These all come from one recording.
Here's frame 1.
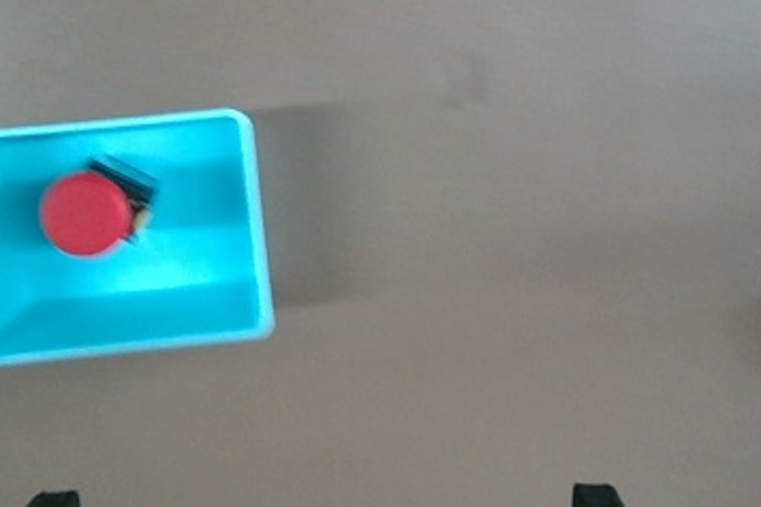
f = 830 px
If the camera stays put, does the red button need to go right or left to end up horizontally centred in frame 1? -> right
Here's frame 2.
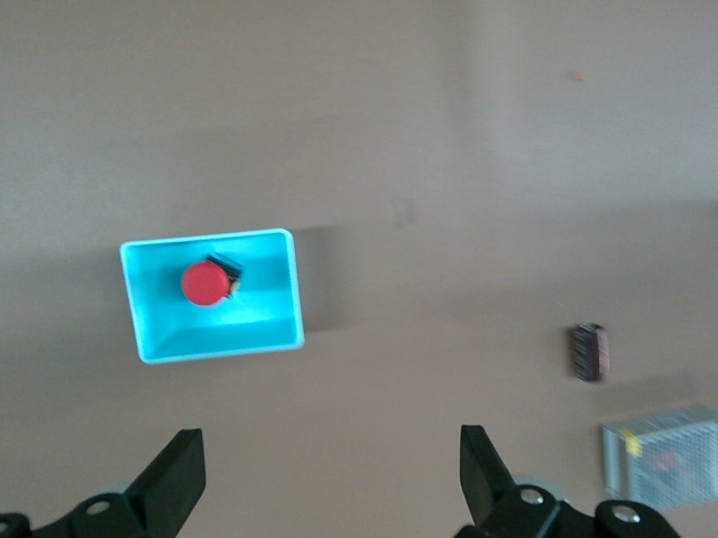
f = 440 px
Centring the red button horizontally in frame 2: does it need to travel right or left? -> right
